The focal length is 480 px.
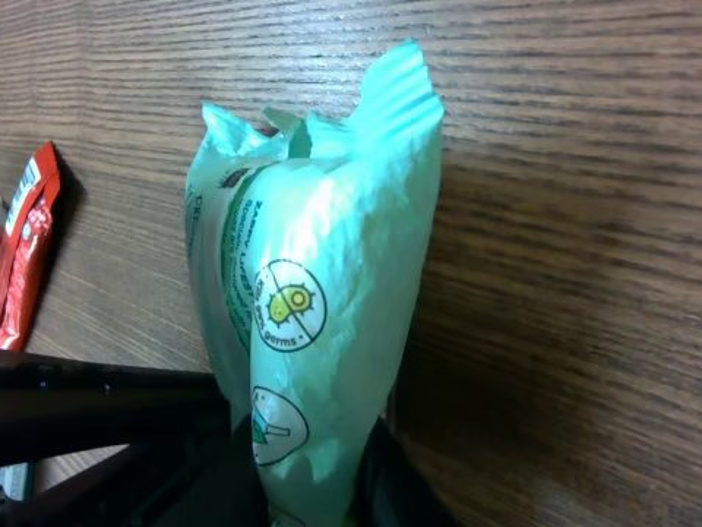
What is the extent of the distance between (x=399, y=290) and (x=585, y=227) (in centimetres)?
3.9

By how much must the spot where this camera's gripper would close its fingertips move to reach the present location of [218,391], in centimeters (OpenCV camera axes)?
(-2.5, -0.2, 2.2)

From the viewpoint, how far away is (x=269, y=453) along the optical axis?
71mm

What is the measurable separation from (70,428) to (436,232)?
8.5cm

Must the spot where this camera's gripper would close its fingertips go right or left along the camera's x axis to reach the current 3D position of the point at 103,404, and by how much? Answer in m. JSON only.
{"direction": "left", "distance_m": 0.045}

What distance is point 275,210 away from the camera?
70 millimetres

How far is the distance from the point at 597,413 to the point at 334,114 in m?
0.083

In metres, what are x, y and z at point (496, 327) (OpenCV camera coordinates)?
(0.029, 0.013, 0.098)

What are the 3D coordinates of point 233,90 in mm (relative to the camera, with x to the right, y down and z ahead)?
(-33, -48, 129)

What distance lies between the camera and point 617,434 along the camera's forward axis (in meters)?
0.088

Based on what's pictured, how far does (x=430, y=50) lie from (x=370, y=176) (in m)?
0.047

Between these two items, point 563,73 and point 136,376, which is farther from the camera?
point 136,376

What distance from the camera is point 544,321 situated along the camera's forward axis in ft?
0.304

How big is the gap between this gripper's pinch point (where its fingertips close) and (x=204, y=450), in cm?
3.5

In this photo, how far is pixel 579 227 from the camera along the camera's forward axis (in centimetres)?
8.8

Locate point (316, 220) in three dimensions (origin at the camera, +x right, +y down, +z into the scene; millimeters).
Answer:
(-5, -6, 66)

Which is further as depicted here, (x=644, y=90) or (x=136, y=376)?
(x=136, y=376)

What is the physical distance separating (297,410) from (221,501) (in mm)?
16

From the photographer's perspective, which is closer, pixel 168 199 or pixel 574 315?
pixel 574 315

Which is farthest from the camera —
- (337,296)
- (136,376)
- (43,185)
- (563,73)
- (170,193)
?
(43,185)

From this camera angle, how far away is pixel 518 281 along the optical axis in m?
0.094

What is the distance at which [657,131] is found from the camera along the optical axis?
0.081m

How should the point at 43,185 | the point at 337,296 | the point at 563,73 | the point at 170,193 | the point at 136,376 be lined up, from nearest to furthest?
the point at 337,296
the point at 563,73
the point at 136,376
the point at 170,193
the point at 43,185

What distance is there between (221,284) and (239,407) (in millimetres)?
31

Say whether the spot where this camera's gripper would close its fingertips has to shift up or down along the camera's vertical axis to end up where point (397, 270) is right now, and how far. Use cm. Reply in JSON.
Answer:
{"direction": "up", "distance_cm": 3.4}

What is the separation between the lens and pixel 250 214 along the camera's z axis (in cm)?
7.4

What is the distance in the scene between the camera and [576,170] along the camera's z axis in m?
0.087
